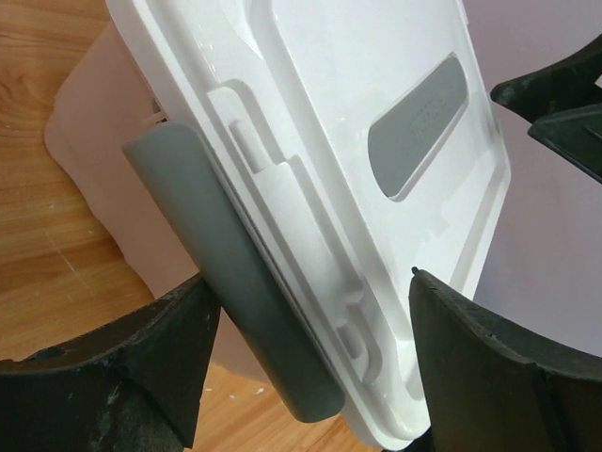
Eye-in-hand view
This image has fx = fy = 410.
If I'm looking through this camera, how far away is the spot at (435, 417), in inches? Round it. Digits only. 4
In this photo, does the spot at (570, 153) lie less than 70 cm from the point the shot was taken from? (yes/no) yes
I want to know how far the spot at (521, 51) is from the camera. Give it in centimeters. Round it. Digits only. 60
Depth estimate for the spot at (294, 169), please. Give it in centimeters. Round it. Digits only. 13
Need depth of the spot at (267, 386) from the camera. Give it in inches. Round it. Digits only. 12
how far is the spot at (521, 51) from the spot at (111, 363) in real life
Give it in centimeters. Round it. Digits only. 71
